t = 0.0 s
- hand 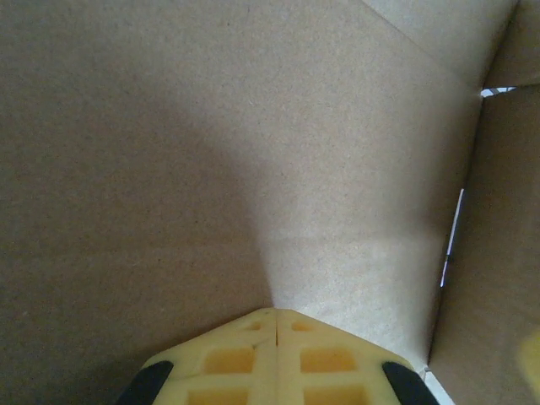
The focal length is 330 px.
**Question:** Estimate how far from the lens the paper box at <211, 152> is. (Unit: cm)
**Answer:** approximately 7.5 cm

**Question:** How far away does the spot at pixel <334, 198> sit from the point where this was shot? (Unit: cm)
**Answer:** approximately 10.7 cm

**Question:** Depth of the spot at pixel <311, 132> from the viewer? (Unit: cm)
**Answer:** approximately 9.4 cm

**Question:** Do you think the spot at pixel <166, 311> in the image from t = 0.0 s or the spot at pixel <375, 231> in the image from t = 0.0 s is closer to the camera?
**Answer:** the spot at pixel <166, 311> in the image from t = 0.0 s

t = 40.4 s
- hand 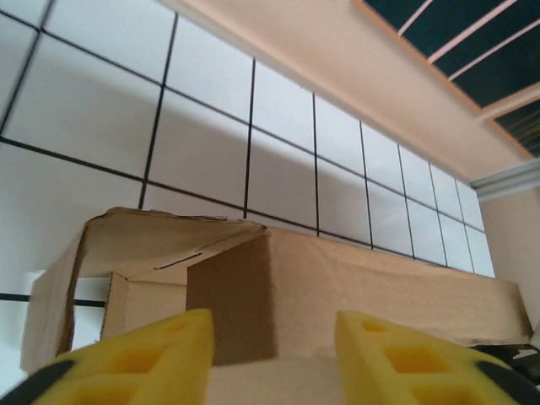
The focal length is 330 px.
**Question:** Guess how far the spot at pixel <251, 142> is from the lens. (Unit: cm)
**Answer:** approximately 36.3 cm

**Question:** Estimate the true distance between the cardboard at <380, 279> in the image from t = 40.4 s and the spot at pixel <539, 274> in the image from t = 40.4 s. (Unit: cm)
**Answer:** approximately 70.9 cm

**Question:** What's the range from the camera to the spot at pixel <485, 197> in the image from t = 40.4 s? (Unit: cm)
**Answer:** approximately 77.1 cm

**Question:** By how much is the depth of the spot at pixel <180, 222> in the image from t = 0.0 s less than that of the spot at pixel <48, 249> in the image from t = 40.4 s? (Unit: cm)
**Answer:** 14.8 cm

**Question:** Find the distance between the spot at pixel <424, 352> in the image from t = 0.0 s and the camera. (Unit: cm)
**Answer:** approximately 19.9 cm

